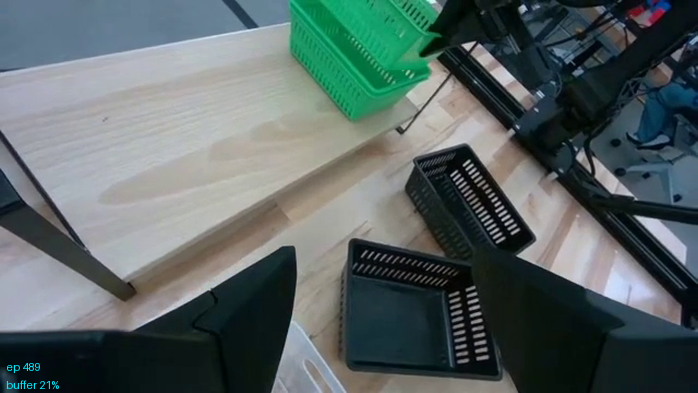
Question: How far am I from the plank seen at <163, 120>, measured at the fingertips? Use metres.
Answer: 0.292

